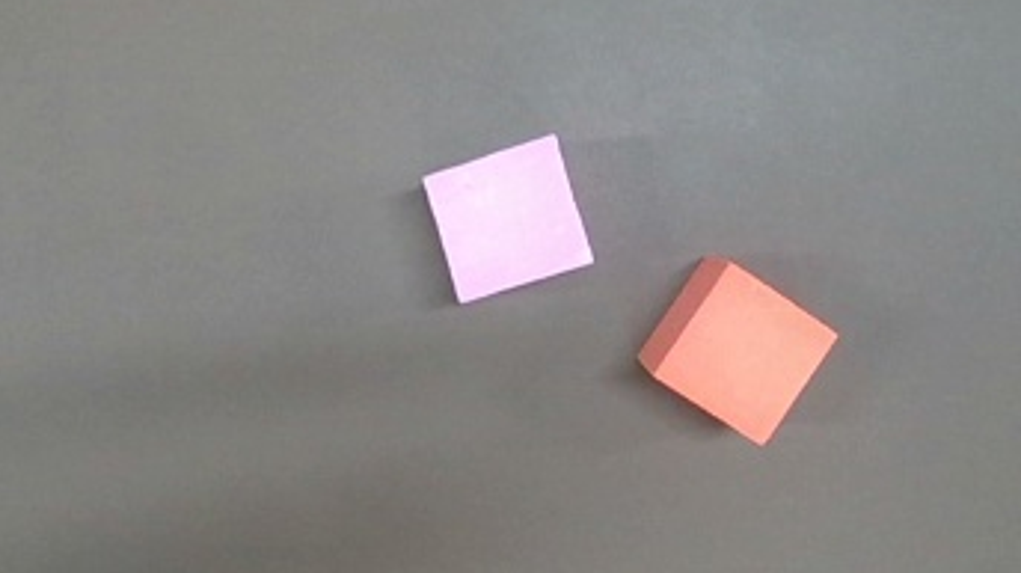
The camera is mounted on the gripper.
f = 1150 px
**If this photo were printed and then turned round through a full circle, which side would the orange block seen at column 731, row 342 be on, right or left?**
Right.

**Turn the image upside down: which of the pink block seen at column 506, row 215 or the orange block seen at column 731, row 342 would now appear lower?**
The pink block.

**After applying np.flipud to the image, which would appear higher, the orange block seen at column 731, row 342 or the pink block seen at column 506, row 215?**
The orange block.

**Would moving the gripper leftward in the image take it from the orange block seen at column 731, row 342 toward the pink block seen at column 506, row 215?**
Yes.

